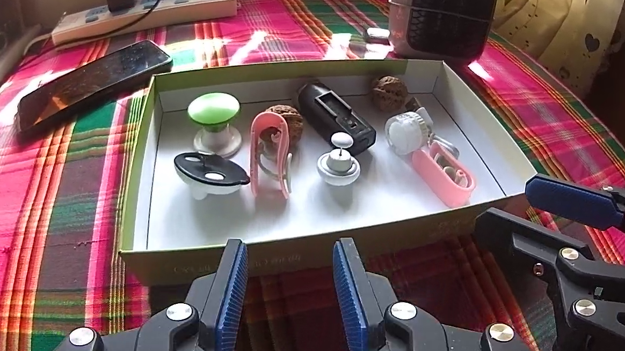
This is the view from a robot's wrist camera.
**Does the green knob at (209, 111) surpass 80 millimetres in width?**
Nope

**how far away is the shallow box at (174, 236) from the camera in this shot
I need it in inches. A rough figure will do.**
Approx. 7 inches

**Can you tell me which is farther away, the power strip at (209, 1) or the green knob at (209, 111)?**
The power strip

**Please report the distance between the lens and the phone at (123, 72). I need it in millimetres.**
Approx. 274 millimetres

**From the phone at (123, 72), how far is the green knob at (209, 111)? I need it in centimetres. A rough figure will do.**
Approx. 14 centimetres

